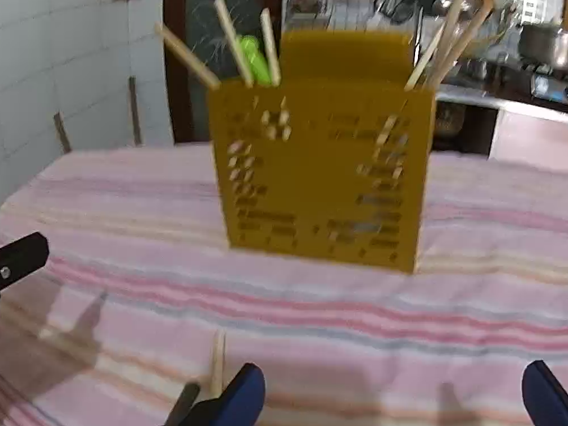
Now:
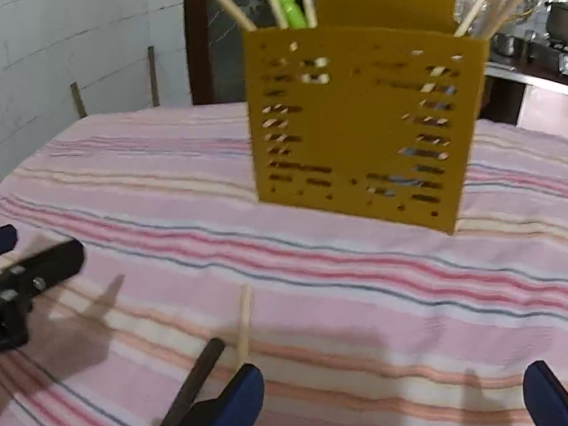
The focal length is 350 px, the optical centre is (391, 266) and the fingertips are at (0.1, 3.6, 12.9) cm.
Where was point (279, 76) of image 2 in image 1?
[243, 130]
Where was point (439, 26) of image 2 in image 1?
[394, 74]
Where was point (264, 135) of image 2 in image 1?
[231, 187]
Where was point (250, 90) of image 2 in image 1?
[215, 145]
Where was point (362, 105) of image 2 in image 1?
[321, 157]
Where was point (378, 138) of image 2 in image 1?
[336, 188]
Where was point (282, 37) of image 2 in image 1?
[244, 93]
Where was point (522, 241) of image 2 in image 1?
[481, 277]
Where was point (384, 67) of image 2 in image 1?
[340, 121]
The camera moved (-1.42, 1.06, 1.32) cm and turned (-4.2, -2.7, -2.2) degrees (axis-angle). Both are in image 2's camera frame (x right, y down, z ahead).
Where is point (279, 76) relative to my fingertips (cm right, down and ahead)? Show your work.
In image 1: (243, 130)
Lens distortion: too large to triangulate
Depth ≈ 18.8 cm
Right of the camera ≈ -7.0 cm
Down from the camera ≈ -11.9 cm
Offset = (right, down, depth) - fingertips = (-7.0, -11.9, 18.8) - (0.1, 3.6, 12.9) = (-7.1, -15.5, 5.9) cm
Between the fingers? no
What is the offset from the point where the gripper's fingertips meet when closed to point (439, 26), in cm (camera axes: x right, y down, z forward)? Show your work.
In image 1: (394, 74)
Lens distortion: too large to triangulate
Depth ≈ 21.4 cm
Right of the camera ≈ 3.5 cm
Down from the camera ≈ -17.8 cm
Offset = (right, down, depth) - fingertips = (3.5, -17.8, 21.4) - (0.1, 3.6, 12.9) = (3.4, -21.4, 8.5) cm
Between the fingers? no
